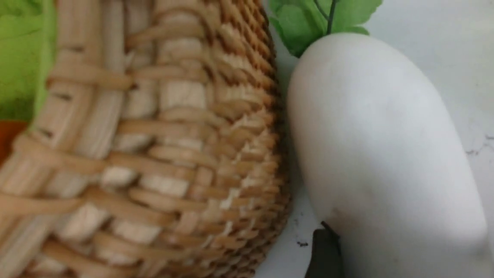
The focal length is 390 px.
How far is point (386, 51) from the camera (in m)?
0.120
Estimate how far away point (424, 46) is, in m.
0.170
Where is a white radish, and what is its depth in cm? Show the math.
Position in the image: (388, 172)
Edges: (313, 206), (465, 155)
Size in pixels = sqrt((465 - 313)^2 + (206 - 155)^2) = 160 px
True size: about 4.6 cm
Distance = focal length * true size / size in pixels = 390 * 4.6 / 160 = 11.2 cm
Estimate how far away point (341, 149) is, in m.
0.111
